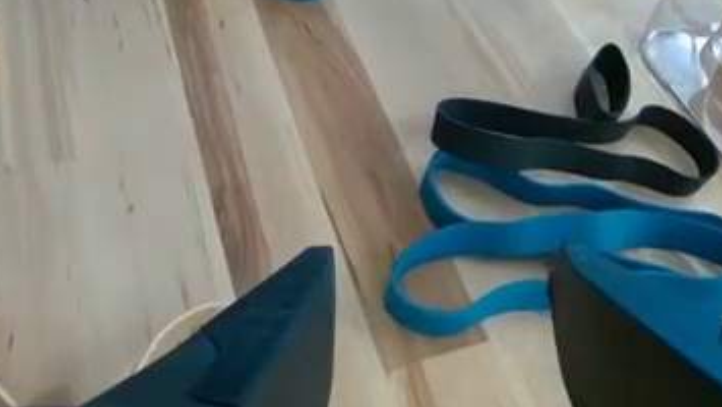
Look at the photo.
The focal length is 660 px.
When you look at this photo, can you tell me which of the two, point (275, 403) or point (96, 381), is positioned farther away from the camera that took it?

Point (96, 381)

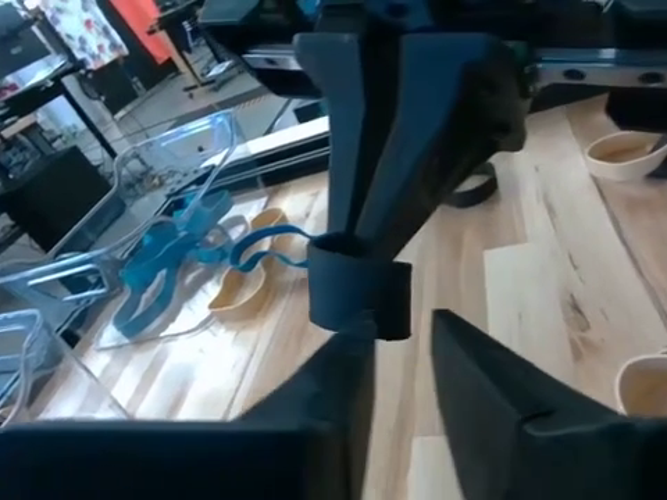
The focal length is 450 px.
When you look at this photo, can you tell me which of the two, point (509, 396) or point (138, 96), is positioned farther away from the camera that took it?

Point (138, 96)

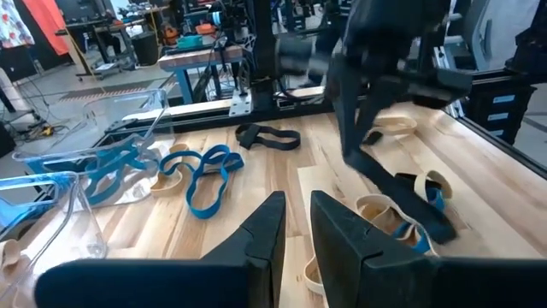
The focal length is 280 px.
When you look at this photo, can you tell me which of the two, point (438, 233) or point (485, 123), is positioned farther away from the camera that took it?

Point (485, 123)

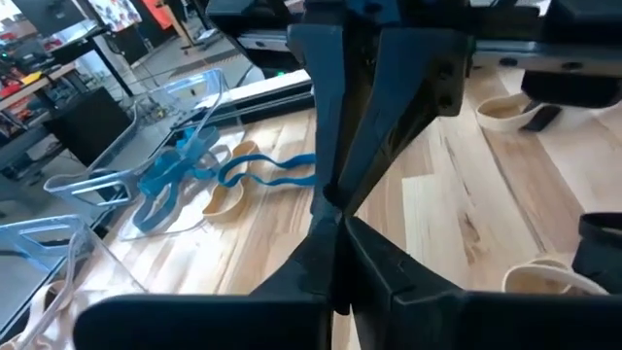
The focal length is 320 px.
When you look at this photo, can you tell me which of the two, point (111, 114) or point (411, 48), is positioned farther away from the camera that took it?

Point (111, 114)

